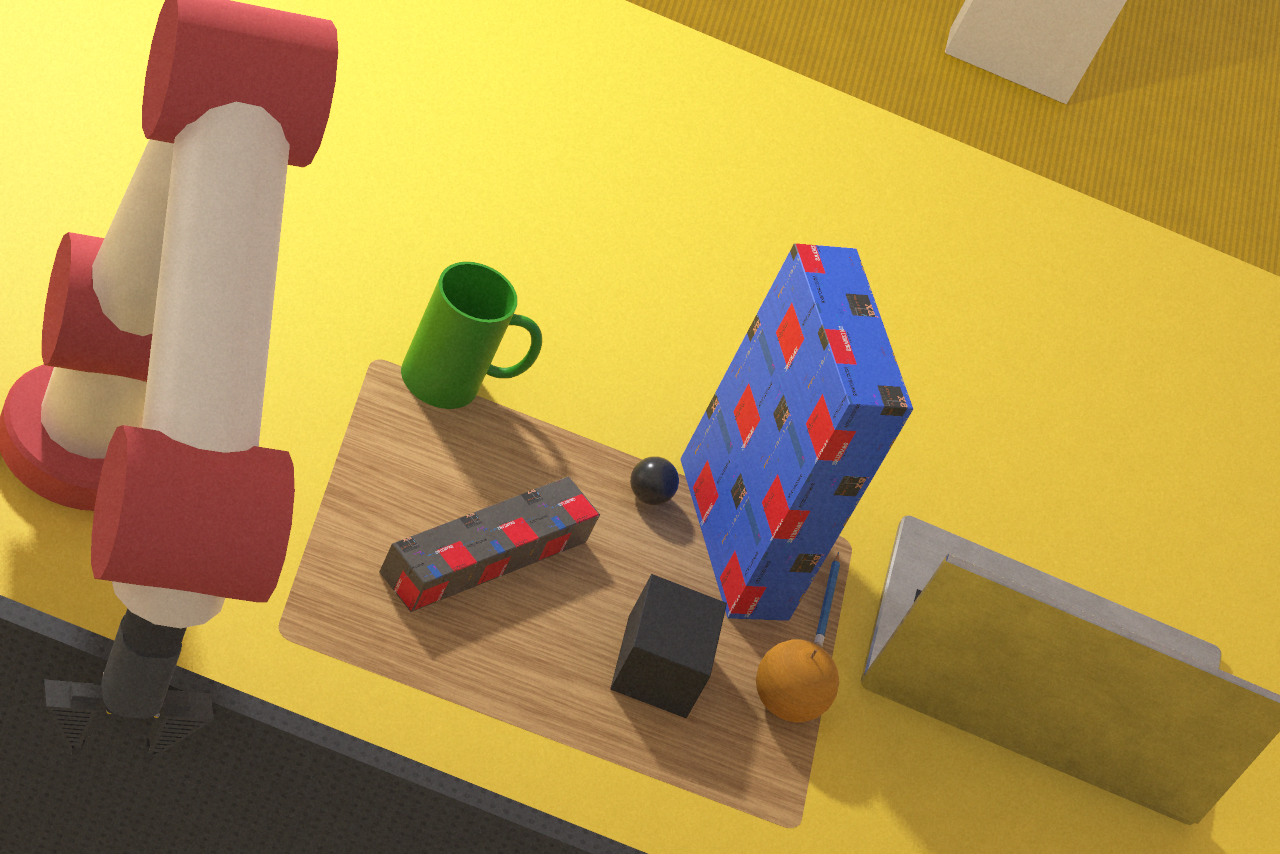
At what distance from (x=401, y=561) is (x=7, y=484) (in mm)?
326

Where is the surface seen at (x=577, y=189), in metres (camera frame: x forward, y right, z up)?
(3.360, -0.059, 0.225)

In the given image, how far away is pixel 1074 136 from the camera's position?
17.212 feet

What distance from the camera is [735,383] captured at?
306.3cm

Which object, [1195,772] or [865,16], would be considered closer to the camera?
[1195,772]

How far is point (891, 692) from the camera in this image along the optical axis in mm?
3042

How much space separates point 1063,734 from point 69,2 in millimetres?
1138

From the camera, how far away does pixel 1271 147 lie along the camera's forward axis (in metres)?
5.398

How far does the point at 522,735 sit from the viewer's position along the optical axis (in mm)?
2886

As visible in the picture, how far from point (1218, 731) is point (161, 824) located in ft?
2.928

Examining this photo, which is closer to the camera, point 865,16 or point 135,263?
point 135,263

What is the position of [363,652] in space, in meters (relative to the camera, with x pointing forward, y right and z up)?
(2.887, -0.225, -0.184)

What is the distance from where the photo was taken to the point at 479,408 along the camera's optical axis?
3119 mm

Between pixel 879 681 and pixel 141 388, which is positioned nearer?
pixel 141 388

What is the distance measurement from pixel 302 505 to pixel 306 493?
15 millimetres

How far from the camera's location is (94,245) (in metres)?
2.776

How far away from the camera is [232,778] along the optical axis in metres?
2.632
